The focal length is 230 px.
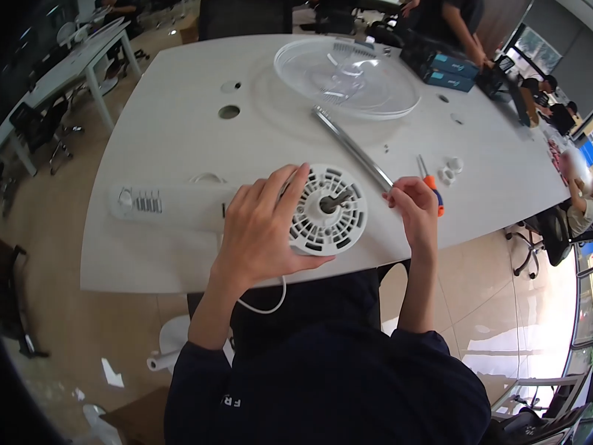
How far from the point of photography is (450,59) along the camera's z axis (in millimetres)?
583

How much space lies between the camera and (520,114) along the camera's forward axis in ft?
2.043

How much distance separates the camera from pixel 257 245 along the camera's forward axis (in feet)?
0.818

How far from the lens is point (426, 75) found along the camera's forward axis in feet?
2.146

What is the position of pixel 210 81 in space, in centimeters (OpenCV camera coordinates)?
(-28.2, -42.6, 57.7)

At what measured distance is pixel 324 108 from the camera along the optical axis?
0.540 meters

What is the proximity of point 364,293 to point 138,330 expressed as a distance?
1289 mm

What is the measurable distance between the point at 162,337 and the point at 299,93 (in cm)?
113.4

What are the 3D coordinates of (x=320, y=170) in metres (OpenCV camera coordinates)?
(0.030, -0.068, 0.291)

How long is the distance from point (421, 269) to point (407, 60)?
2.802 feet

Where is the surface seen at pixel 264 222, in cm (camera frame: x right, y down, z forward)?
(-3.4, 0.1, 24.6)

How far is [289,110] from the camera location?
0.535 m

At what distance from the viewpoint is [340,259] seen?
0.431 m

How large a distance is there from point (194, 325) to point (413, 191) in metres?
0.436

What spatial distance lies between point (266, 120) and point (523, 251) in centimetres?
197.2

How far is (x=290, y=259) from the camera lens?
27.4 cm

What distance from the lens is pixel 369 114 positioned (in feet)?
1.769
